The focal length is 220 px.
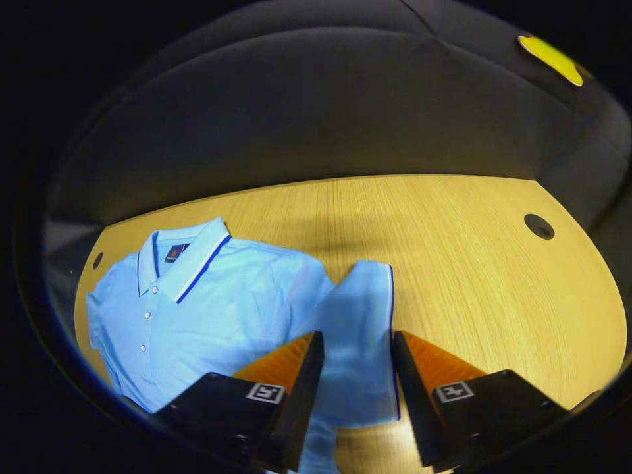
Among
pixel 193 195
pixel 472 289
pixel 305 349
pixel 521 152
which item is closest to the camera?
pixel 305 349

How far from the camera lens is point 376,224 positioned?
0.225 meters

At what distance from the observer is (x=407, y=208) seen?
23.4 cm

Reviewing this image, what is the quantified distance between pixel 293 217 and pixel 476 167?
294mm

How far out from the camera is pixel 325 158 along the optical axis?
27.4 cm

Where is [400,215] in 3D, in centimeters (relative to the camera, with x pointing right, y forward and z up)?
(9.7, 22.9, 2.9)

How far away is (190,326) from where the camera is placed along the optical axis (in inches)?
6.53

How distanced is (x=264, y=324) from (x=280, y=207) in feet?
0.559

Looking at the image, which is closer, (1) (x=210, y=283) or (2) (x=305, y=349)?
(2) (x=305, y=349)

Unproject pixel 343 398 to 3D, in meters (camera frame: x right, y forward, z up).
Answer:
(0.011, 0.104, -0.126)

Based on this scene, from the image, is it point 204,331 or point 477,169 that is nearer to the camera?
point 204,331

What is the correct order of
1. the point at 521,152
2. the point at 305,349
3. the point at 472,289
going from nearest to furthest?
the point at 305,349
the point at 472,289
the point at 521,152

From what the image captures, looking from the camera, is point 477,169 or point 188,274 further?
point 477,169

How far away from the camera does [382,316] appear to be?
14.4cm

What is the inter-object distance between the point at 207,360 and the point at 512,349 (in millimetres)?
266

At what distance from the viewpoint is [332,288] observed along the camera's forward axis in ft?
0.583

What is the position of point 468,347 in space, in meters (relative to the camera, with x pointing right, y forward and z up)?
(0.114, 0.111, -0.100)

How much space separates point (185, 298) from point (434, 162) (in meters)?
0.380

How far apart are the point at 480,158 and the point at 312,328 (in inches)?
13.54

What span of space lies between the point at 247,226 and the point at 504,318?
30.3cm

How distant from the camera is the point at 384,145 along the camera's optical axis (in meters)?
0.245

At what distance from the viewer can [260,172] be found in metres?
0.299

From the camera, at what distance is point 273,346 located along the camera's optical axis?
14.6cm
